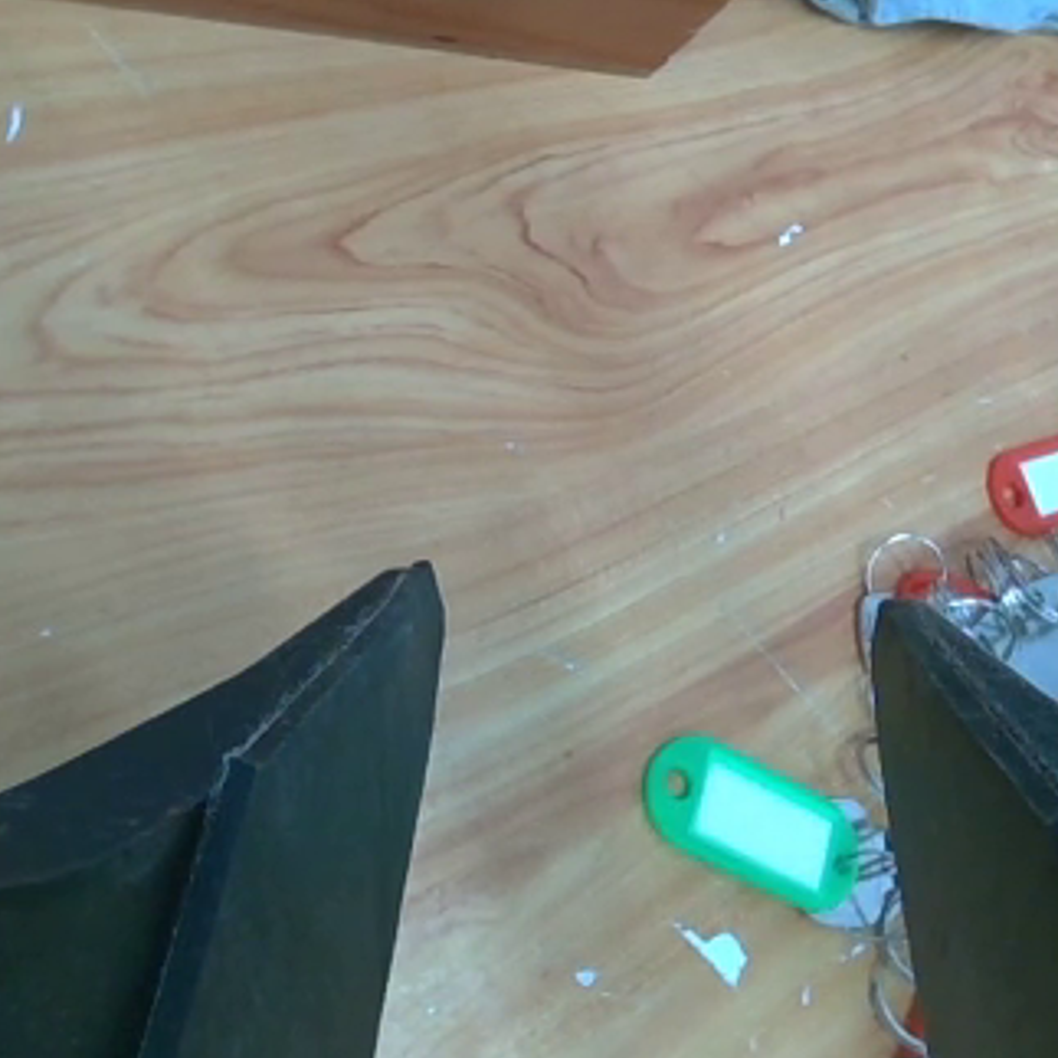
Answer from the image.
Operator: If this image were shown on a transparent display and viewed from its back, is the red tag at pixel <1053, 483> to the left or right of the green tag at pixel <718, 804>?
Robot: left
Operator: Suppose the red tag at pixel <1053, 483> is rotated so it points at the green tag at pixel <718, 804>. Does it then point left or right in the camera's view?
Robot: left
